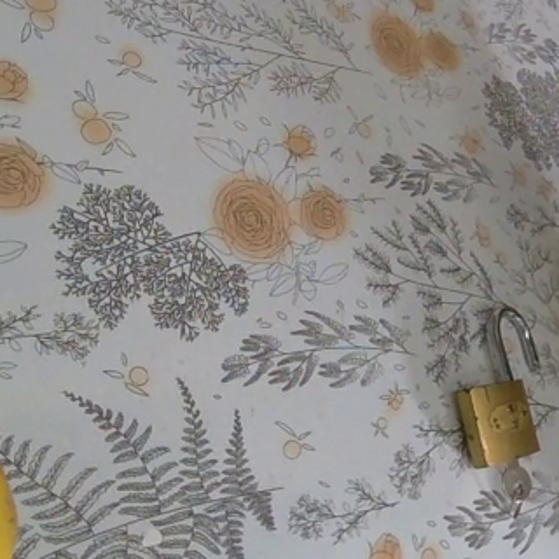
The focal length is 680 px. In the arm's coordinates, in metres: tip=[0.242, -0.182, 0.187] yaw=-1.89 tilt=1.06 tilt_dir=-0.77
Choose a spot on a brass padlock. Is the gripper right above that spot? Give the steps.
Brass padlock: pixel (495, 411)
Spot straight below the gripper: (25, 537)
Offset right in the image ≈ 0.211 m
Offset up in the image ≈ 0.063 m
Image right, in the arm's axes = (cos(yaw), sin(yaw)) = (cos(-1.89), sin(-1.89)) = (-0.314, -0.949)
Image up, in the arm's axes = (-sin(yaw), cos(yaw)) = (0.949, -0.314)
Move = offset right * image right + offset up * image up = 0.211 * (-0.314, -0.949) + 0.063 * (0.949, -0.314) = (-0.006, -0.220) m
Target = tip + move = (0.242, -0.182) + (-0.006, -0.220) = (0.236, -0.402) m
Length of the move = sqrt((-0.006)^2 + (-0.220)^2) = 0.220 m
Lined up (within 0.02 m)? 0.220 >= 0.02, so no
